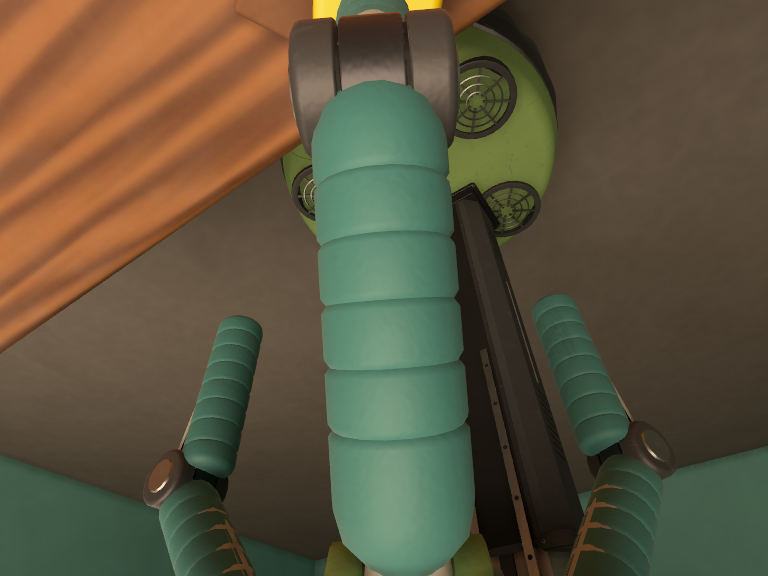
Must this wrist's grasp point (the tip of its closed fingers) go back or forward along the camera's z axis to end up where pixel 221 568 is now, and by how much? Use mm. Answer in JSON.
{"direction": "back", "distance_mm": 40}

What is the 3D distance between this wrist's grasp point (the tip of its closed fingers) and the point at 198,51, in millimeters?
226

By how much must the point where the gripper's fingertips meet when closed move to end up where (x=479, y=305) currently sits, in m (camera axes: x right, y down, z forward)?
(0.146, 0.039, 0.599)

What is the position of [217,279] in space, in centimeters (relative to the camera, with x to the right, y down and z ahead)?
(-49.5, -2.5, 140.4)

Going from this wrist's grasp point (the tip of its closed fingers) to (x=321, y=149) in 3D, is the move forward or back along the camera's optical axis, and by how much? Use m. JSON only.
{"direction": "back", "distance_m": 0.088}

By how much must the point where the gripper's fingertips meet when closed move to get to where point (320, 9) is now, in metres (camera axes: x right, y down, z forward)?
(-0.031, -0.116, 0.084)

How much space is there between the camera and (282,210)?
123.5 cm

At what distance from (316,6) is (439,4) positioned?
0.186ft

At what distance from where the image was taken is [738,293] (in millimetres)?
1531

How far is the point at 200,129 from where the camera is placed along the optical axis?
1.034ft

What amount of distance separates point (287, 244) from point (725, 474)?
2.492 meters

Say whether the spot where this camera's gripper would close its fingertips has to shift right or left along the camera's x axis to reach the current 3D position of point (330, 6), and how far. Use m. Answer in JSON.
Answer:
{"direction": "left", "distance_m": 0.026}

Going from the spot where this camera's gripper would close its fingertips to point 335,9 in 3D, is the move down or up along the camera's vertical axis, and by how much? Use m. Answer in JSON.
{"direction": "up", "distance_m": 0.116}

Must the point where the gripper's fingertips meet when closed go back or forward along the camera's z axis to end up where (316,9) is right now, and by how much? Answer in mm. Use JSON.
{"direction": "forward", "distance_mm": 85}

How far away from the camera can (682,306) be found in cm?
156.7

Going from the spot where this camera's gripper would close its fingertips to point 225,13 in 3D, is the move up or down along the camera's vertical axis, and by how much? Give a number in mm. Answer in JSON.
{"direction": "up", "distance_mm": 144}

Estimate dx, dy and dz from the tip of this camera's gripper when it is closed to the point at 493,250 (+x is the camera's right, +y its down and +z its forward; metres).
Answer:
(0.190, -0.054, 0.693)

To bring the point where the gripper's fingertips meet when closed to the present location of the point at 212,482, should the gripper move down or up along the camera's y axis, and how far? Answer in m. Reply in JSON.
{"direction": "down", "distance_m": 0.061}

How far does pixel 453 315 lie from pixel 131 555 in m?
3.031

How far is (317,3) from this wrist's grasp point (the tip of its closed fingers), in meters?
0.148
